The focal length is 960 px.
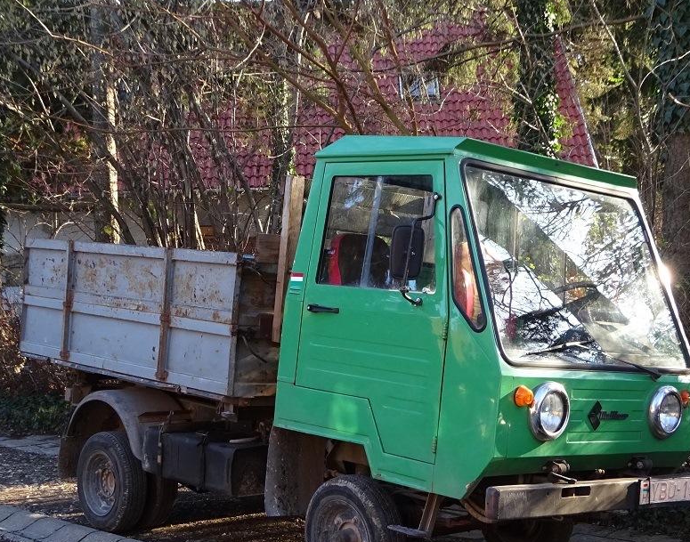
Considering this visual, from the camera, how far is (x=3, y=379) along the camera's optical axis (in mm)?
13288

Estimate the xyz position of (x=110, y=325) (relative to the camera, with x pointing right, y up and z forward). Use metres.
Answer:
(-1.76, -0.41, 7.24)

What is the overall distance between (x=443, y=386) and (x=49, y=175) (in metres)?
9.39

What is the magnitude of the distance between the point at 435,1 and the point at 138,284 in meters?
4.69

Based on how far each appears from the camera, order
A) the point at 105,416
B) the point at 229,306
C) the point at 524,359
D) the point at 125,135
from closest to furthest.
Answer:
1. the point at 524,359
2. the point at 229,306
3. the point at 105,416
4. the point at 125,135

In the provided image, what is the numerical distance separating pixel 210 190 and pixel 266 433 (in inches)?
171

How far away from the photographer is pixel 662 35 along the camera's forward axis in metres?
8.80

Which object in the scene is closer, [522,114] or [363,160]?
[363,160]

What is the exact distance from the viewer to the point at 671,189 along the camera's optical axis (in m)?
8.52

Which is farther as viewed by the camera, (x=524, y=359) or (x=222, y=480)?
(x=222, y=480)

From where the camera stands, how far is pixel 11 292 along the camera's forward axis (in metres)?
14.2

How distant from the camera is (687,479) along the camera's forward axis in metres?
5.38

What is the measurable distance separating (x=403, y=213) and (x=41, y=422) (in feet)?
27.0

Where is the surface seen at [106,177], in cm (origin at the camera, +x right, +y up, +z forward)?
(-278, 109, 1125)

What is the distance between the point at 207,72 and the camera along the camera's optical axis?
993cm

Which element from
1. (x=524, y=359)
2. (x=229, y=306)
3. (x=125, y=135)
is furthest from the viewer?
(x=125, y=135)

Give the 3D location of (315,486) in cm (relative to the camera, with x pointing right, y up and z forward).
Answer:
(-18, -135, 600)

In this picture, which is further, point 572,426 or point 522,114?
point 522,114

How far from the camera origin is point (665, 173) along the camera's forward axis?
8.61m

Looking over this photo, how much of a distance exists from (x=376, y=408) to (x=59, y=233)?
1021cm

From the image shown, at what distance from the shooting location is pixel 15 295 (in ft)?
45.8

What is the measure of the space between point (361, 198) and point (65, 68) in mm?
7381

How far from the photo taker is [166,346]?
665cm
